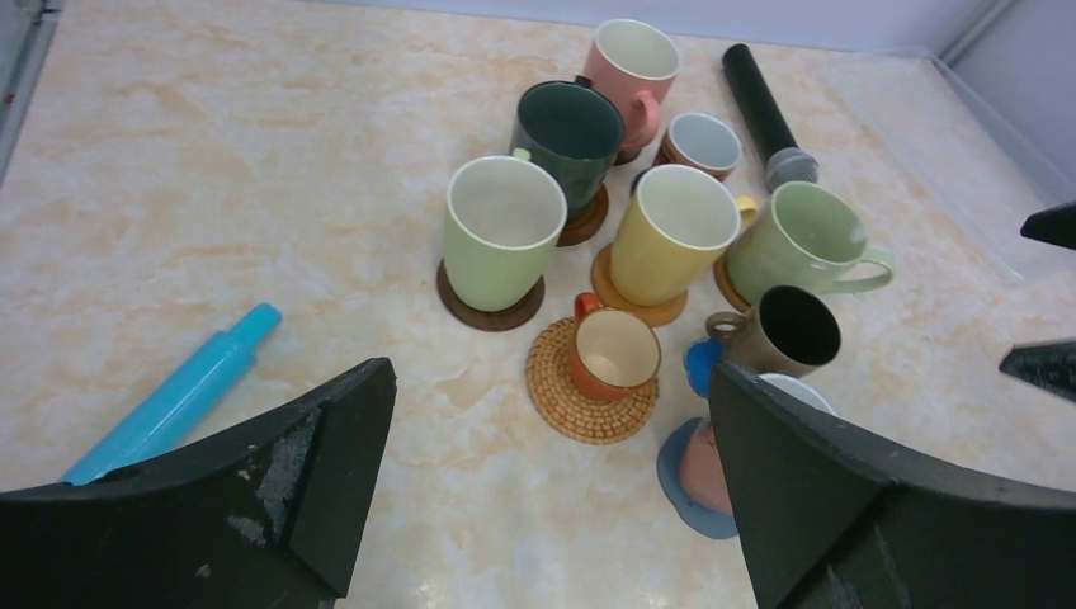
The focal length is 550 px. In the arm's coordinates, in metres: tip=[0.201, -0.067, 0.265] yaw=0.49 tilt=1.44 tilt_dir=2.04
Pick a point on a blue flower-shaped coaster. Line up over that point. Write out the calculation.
Blue flower-shaped coaster: pixel (707, 520)
Spot straight below the gripper: (464, 535)
Gap right in the image ≈ 0.175 m
Gap up in the image ≈ 0.018 m
Image right, in the arm's axes = (cos(yaw), sin(yaw)) = (cos(0.49), sin(0.49)) = (0.882, 0.471)
Image up, in the arm's axes = (-sin(yaw), cos(yaw)) = (-0.471, 0.882)
Move = gap right × image right + gap up × image up = 0.175 × (0.882, 0.471) + 0.018 × (-0.471, 0.882) = (0.146, 0.098) m
Goal = tip + move = (0.201, -0.067) + (0.146, 0.098) = (0.347, 0.031) m
Length of the move = √(0.146² + 0.098²) = 0.176 m
Lined up already (within 0.02 m)? 0.176 ≥ 0.02, so no
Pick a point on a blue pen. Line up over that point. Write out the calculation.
Blue pen: pixel (159, 424)
Spot straight below the gripper: (464, 535)
Gap right in the image ≈ -0.189 m
Gap up in the image ≈ 0.047 m
Image right, in the arm's axes = (cos(yaw), sin(yaw)) = (cos(0.49), sin(0.49)) = (0.882, 0.471)
Image up, in the arm's axes = (-sin(yaw), cos(yaw)) = (-0.471, 0.882)
Move = gap right × image right + gap up × image up = -0.189 × (0.882, 0.471) + 0.047 × (-0.471, 0.882) = (-0.189, -0.048) m
Goal = tip + move = (0.201, -0.067) + (-0.189, -0.048) = (0.012, -0.115) m
Length of the move = √((-0.189)² + (-0.048)²) = 0.195 m
Lined up already (within 0.02 m)? 0.195 ≥ 0.02, so no
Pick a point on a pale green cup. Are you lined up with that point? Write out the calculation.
Pale green cup: pixel (505, 215)
Spot straight below the gripper: (464, 535)
Gap right in the image ≈ 0.006 m
Gap up in the image ≈ 0.218 m
Image right, in the arm's axes = (cos(yaw), sin(yaw)) = (cos(0.49), sin(0.49)) = (0.882, 0.471)
Image up, in the arm's axes = (-sin(yaw), cos(yaw)) = (-0.471, 0.882)
Move = gap right × image right + gap up × image up = 0.006 × (0.882, 0.471) + 0.218 × (-0.471, 0.882) = (-0.097, 0.195) m
Goal = tip + move = (0.201, -0.067) + (-0.097, 0.195) = (0.104, 0.128) m
Length of the move = √((-0.097)² + 0.195²) = 0.218 m
Lined up (within 0.02 m)? 0.218 ≥ 0.02, so no
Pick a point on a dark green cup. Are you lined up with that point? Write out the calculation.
Dark green cup: pixel (570, 123)
Spot straight below the gripper: (464, 535)
Gap right in the image ≈ 0.057 m
Gap up in the image ≈ 0.328 m
Image right, in the arm's axes = (cos(yaw), sin(yaw)) = (cos(0.49), sin(0.49)) = (0.882, 0.471)
Image up, in the arm's axes = (-sin(yaw), cos(yaw)) = (-0.471, 0.882)
Move = gap right × image right + gap up × image up = 0.057 × (0.882, 0.471) + 0.328 × (-0.471, 0.882) = (-0.104, 0.316) m
Goal = tip + move = (0.201, -0.067) + (-0.104, 0.316) = (0.097, 0.249) m
Length of the move = √((-0.104)² + 0.316²) = 0.333 m
Lined up (within 0.02 m)? 0.333 ≥ 0.02, so no
